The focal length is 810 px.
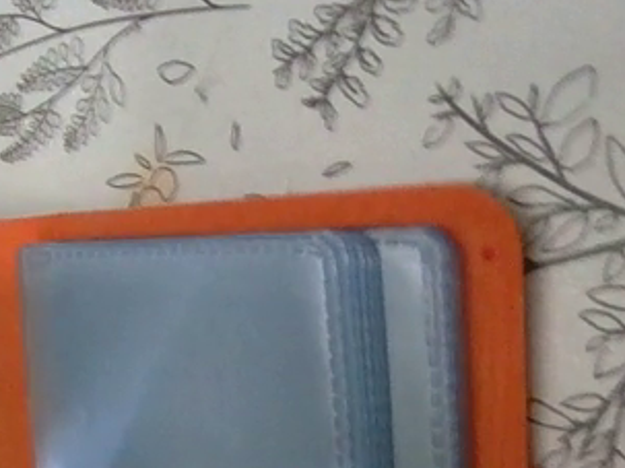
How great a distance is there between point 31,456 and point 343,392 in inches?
2.56

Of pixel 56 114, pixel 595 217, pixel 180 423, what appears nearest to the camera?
pixel 595 217

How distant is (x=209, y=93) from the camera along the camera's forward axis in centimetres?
11.0

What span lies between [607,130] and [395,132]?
0.92 inches

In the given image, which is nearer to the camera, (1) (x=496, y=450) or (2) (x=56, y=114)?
(1) (x=496, y=450)

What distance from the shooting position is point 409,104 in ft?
0.301

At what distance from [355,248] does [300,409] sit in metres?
0.019

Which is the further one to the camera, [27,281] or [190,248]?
[27,281]

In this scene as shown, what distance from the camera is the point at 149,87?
0.383ft

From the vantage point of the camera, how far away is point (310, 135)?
100 millimetres

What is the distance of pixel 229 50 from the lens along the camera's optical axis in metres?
0.107

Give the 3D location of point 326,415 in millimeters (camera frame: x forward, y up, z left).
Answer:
(87, -20, -2)

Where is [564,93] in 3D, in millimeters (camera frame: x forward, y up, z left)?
(82, 14, -25)

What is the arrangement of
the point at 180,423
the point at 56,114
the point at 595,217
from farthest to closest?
the point at 56,114 → the point at 180,423 → the point at 595,217

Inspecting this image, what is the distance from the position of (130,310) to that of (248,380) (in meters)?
0.021

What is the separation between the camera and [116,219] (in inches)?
4.71

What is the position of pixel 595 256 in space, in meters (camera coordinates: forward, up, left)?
(0.080, -0.002, -0.027)

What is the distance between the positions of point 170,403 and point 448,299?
0.040 meters

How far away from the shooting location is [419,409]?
84 millimetres

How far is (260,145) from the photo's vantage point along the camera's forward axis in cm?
10.5

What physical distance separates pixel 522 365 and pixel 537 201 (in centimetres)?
1.7

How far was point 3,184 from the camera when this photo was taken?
0.140m
